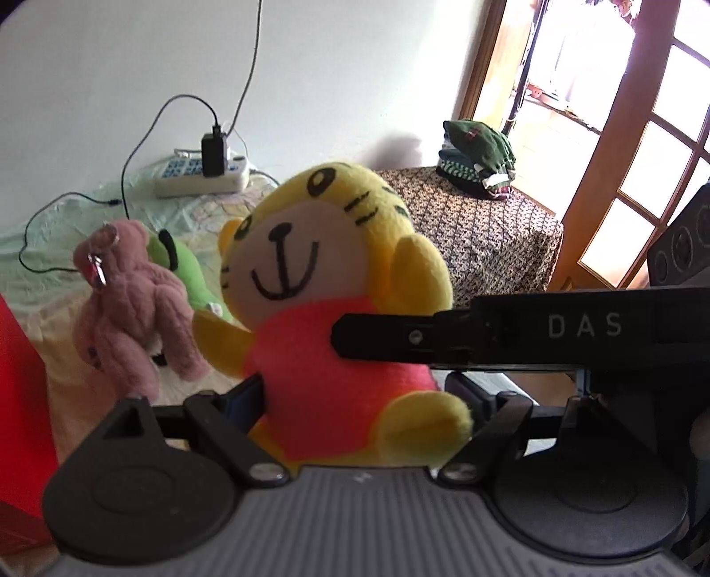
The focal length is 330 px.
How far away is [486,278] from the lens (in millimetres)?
777

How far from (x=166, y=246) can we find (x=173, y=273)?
0.03 m

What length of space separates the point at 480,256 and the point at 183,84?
2.448 feet

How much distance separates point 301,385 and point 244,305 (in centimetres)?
5.3

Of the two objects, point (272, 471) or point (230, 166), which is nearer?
point (272, 471)

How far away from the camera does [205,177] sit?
1.525 feet

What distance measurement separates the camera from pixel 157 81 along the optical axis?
0.43 metres

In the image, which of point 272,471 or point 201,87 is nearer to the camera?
point 272,471

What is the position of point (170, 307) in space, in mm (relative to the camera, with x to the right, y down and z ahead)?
(-148, 9, 217)

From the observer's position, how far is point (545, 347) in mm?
68

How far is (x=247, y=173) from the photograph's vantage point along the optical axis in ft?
1.70

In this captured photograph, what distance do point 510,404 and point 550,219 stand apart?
115.1 centimetres

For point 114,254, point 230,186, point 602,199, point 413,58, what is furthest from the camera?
point 602,199

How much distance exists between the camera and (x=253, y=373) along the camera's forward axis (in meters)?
0.13

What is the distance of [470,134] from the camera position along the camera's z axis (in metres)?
0.92

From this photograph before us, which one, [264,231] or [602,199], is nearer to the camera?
[264,231]

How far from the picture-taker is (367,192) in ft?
0.46

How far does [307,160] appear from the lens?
0.83 meters

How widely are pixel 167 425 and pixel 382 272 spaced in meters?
0.10

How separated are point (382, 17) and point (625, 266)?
1.25m

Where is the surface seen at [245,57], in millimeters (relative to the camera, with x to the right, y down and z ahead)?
(-254, -496, 525)

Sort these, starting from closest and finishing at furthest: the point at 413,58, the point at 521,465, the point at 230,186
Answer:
the point at 521,465 < the point at 230,186 < the point at 413,58

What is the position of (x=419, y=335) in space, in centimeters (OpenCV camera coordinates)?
(1.6, 1.2, 9.9)
